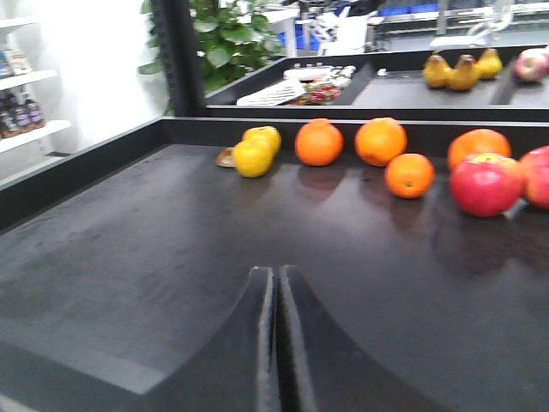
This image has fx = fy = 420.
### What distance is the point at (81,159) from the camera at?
Roughly 0.935 m.

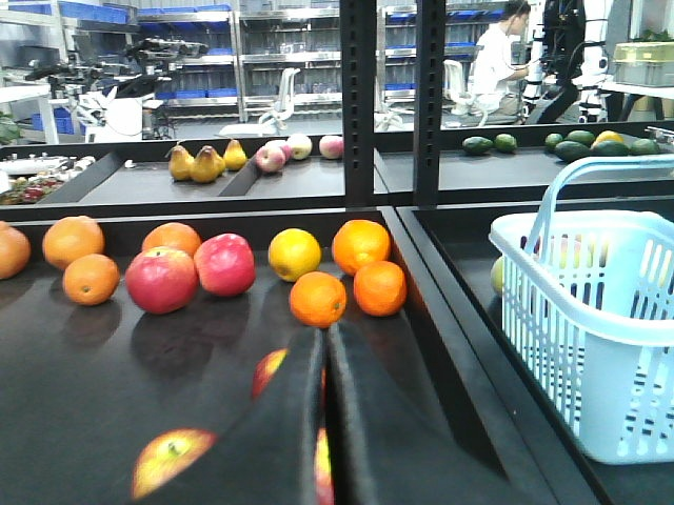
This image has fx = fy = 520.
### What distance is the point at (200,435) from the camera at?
Roughly 0.401 m.

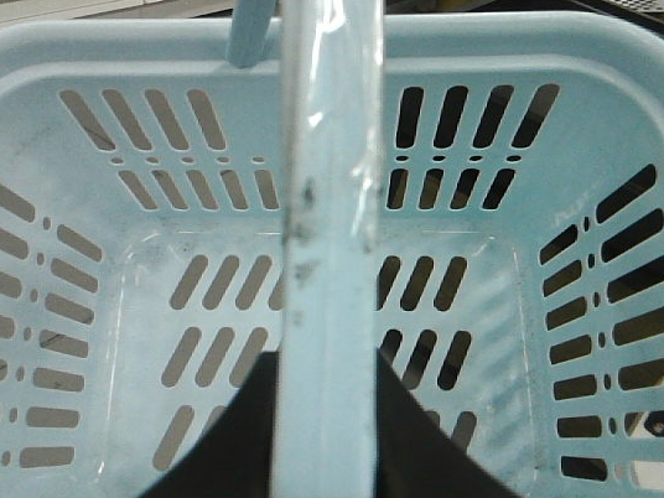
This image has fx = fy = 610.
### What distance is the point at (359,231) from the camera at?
Roughly 0.090 m.

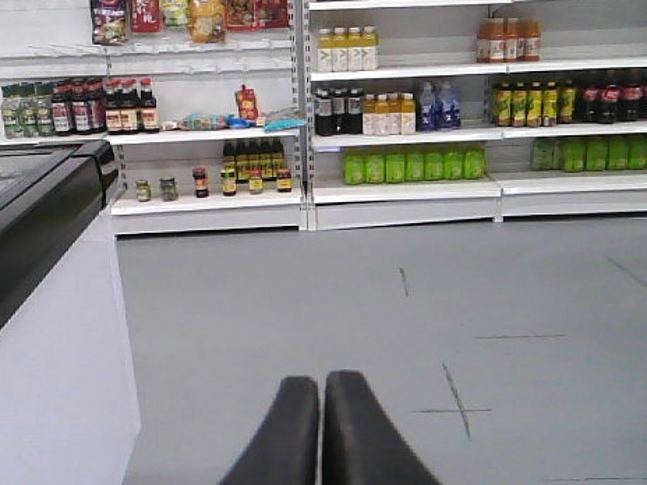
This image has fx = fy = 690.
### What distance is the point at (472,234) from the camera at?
Roughly 3.152 m.

